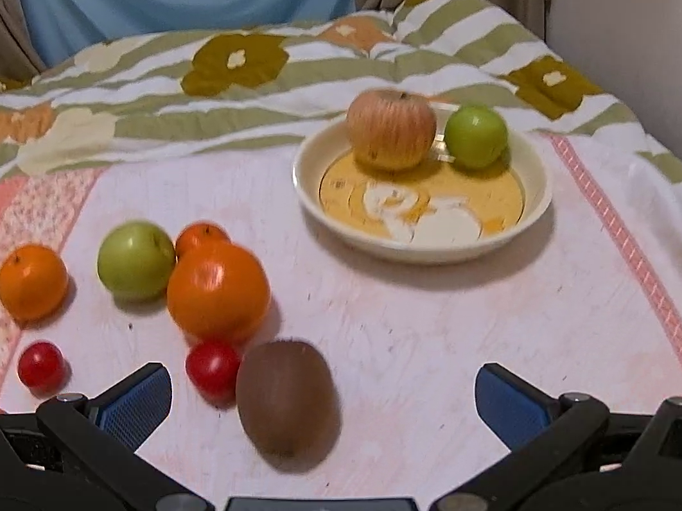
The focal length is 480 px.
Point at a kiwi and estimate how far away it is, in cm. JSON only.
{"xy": [288, 406], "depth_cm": 21.8}
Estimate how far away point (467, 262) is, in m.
0.31
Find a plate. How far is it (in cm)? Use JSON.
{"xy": [538, 194], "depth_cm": 32.5}
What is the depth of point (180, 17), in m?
1.42
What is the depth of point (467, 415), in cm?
23.5
